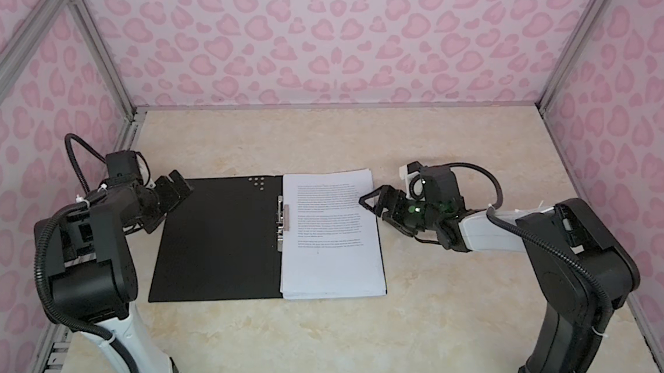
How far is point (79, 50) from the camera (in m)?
1.04
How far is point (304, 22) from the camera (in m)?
1.06
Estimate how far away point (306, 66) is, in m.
1.17
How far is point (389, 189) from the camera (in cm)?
89.7
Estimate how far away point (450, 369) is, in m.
0.81
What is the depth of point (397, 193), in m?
0.89
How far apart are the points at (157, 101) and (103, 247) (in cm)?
81.1
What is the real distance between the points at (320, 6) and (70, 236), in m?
0.73
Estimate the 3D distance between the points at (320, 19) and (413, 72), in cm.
30.5
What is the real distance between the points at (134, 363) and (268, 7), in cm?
78.2
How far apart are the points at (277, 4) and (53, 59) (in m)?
0.51
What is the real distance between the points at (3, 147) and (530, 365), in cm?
96.3
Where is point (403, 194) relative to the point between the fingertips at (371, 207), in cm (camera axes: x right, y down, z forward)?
5.3, -4.0, -8.4
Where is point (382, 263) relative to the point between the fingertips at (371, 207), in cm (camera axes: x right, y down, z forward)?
1.6, 11.1, -5.3
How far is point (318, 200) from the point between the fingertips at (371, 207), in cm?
13.0
